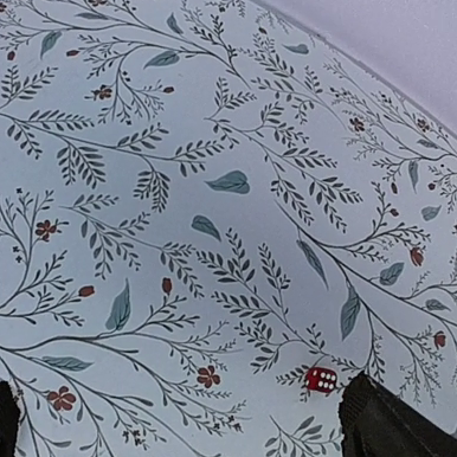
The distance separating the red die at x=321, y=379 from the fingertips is 17.9 cm.
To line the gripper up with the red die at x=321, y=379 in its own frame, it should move 9.4 cm right and 11.6 cm down.
